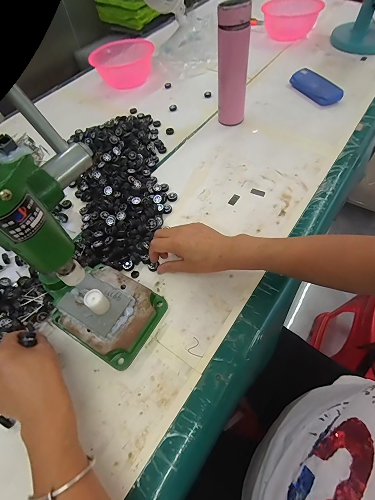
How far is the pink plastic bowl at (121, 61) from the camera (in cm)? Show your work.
Opposite edges: (88, 60), (152, 60)
Real size ≈ 20.0 cm
Apparent size = 152 − 88 = 64 px
Focal length ≈ 260 px
Distance = focal length × real size / apparent size = 260 × 20.0 / 64 = 81.2 cm
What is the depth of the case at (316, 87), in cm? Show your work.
Opposite edges: (294, 73), (338, 102)
Real size ≈ 13.7 cm
Apparent size = √((338 − 294)² + (102 − 73)²) = 53 px
Distance = focal length × real size / apparent size = 260 × 13.7 / 53 = 67.2 cm
